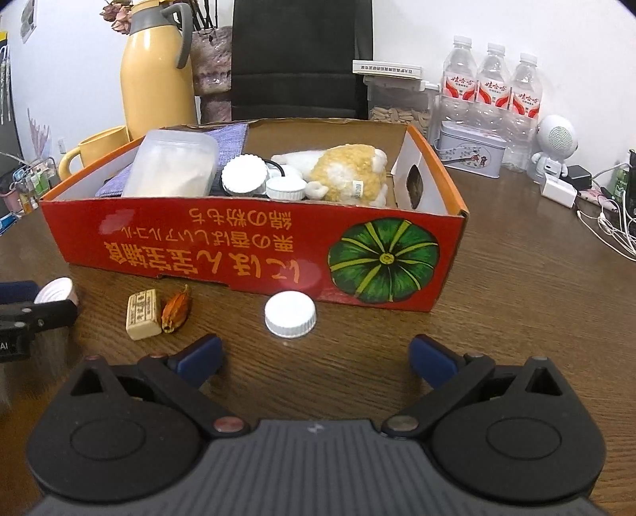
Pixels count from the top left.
In the camera image, which one lacks the other on its right side: the small white cap seen at (290, 310) or the smaller white cap seen at (460, 40)?
A. the smaller white cap
B. the small white cap
Answer: A
Tapping the smaller white cap seen at (460, 40) on its left edge sends it which way, away from the centre or toward the centre of the image?
A. toward the centre
B. away from the centre
Answer: B
If this photo were flipped upside down, would the small white cap seen at (290, 310) appear above the plush toy seen at (345, 174)?
A. no
B. yes
Answer: B
